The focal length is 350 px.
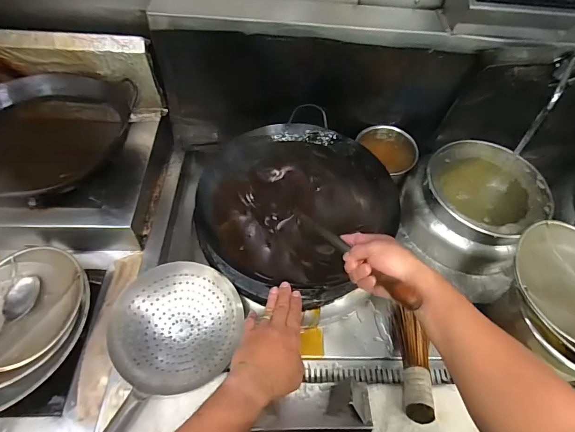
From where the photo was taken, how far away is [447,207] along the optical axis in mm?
837

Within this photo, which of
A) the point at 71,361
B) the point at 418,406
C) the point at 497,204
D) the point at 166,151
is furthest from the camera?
the point at 166,151

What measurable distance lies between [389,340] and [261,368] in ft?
1.422

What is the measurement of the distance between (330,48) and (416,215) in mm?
477

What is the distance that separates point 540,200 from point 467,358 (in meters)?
0.620

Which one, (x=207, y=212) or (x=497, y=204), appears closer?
(x=207, y=212)

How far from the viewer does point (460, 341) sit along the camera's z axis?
0.432m

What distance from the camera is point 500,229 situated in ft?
2.673

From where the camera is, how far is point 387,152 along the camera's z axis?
1045mm

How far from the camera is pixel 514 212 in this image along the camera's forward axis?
2.685ft

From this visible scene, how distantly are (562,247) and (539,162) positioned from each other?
486 mm

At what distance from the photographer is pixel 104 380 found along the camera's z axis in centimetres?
68.4

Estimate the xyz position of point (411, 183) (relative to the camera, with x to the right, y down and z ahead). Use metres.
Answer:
(0.344, -0.089, 0.960)

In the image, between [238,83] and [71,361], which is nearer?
[71,361]

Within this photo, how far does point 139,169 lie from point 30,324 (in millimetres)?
404

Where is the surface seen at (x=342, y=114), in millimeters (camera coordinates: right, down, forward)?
(159, -294, 1011)

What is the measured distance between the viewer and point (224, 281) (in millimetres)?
750

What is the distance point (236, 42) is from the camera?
0.855 m

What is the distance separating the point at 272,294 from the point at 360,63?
64.6 centimetres

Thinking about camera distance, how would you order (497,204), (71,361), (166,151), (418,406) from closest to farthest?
(418,406), (71,361), (497,204), (166,151)

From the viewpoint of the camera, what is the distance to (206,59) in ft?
2.827

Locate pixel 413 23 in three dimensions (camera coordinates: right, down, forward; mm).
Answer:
(327, -497, 895)

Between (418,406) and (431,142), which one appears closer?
(418,406)
